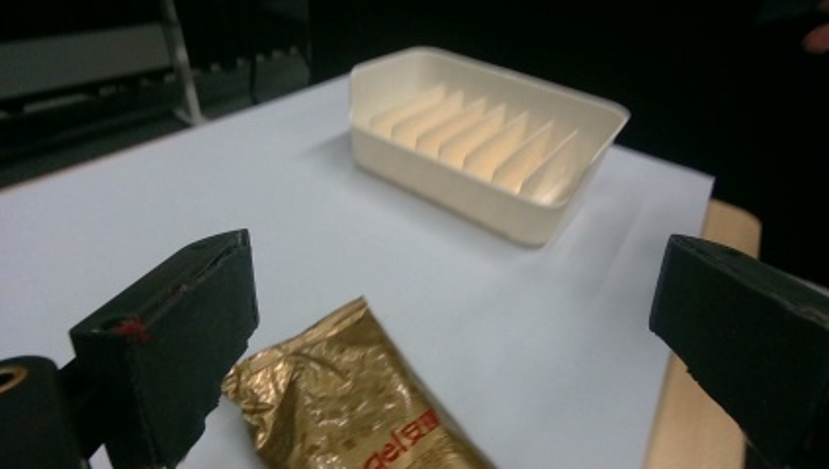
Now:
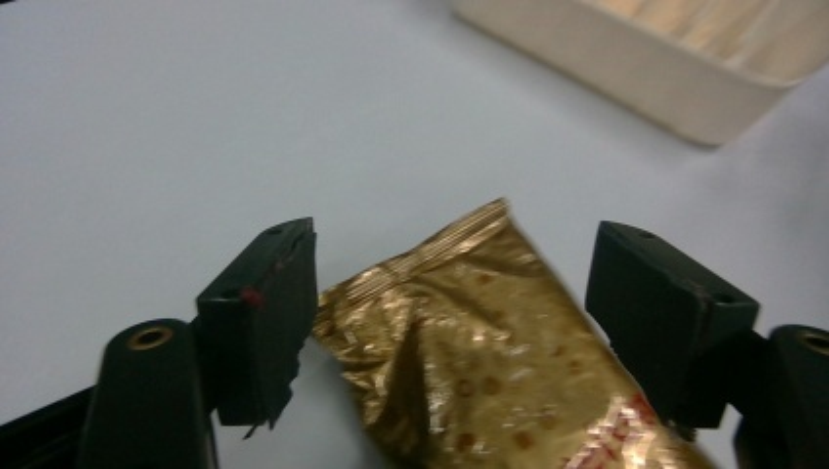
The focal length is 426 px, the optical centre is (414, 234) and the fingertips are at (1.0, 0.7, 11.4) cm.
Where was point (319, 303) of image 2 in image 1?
[230, 371]
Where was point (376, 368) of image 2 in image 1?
[266, 412]
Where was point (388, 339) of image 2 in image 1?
[275, 392]
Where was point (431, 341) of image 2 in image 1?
[301, 390]
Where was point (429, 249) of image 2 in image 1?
[309, 333]
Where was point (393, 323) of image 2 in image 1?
[279, 382]
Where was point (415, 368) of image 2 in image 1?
[290, 410]
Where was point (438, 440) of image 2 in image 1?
[297, 451]
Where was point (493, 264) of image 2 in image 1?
[350, 340]
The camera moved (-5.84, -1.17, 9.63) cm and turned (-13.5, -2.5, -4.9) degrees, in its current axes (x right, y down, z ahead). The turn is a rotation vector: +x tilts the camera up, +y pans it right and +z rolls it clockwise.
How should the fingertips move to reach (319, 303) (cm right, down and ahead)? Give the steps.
Same point in image 1: (230, 371)
Lens distortion: small
Corrected for the turn = (230, 371) rotated by (13.5, 2.5, 4.9) degrees = (253, 251)
Disparity in x = 253 - 319 = -66 px
Pixels from centre = 253 - 414 = -161 px
Depth = (focal length * move right - pixels from centre * move ahead) / disparity = (426 * (-5.84) - (-161) * 9.63) / (-66) = (-2487.84 - (-1550.43)) / (-66) = -937.41 / (-66) = 14.2 cm
Right of the camera = (x - centre x) * depth / focal length = (319 - 414) * 14.2 / 426 = -3.2 cm
Down from the camera = (y - centre y) * depth / focal length = (303 - 234) * 14.2 / 426 = 2.3 cm
From the fingertips = (right, down, depth) - fingertips = (-3.2, 2.3, 14.2) - (1.0, 0.7, 11.4) = (-4.2, 1.6, 2.8) cm
Would the fingertips close on that exact spot? no
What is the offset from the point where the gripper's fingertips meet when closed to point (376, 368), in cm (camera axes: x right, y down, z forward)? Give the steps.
Same point in image 1: (266, 412)
Lens distortion: small
Corrected for the turn = (266, 412) rotated by (13.5, 2.5, 4.9) degrees = (286, 290)
Disparity in x = 286 - 376 = -90 px
Pixels from centre = 286 - 414 = -128 px
Depth = (focal length * move right - pixels from centre * move ahead) / disparity = (426 * (-5.84) - (-128) * 9.63) / (-90) = (-2487.84 - (-1232.64)) / (-90) = -1255.2 / (-90) = 13.9 cm
Right of the camera = (x - centre x) * depth / focal length = (376 - 414) * 13.9 / 426 = -1.2 cm
Down from the camera = (y - centre y) * depth / focal length = (368 - 234) * 13.9 / 426 = 4.4 cm
From the fingertips = (right, down, depth) - fingertips = (-1.2, 4.4, 13.9) - (1.0, 0.7, 11.4) = (-2.2, 3.7, 2.5) cm
Would the fingertips close on that exact spot? no
